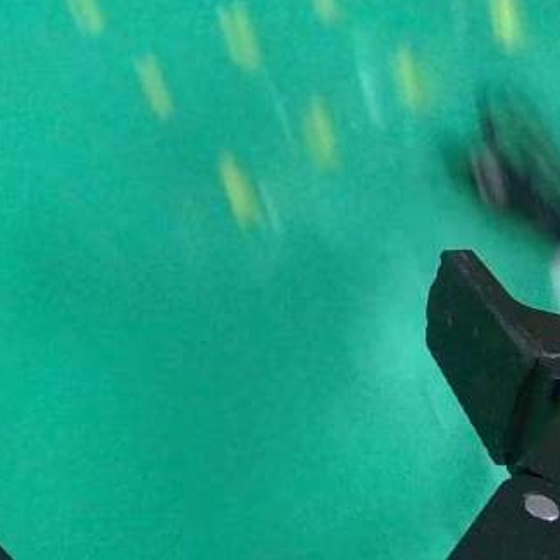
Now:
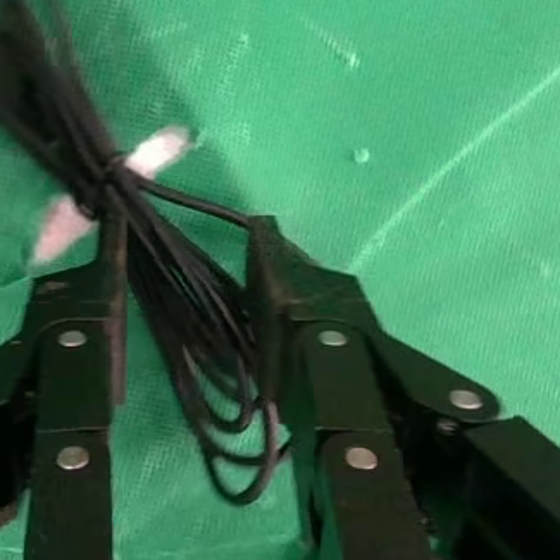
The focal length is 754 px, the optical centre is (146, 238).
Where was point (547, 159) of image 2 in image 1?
out of view
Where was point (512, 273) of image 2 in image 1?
out of view
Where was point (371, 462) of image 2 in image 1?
on the gripper
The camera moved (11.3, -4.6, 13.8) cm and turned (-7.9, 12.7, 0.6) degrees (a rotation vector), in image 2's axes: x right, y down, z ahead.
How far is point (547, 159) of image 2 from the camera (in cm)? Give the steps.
Match in image 1: out of view, so can't triangulate
Estimated depth ≈ 20.3 cm
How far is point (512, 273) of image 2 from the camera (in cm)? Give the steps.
Match in image 1: out of view, so can't triangulate
Estimated depth ≈ 20.0 cm
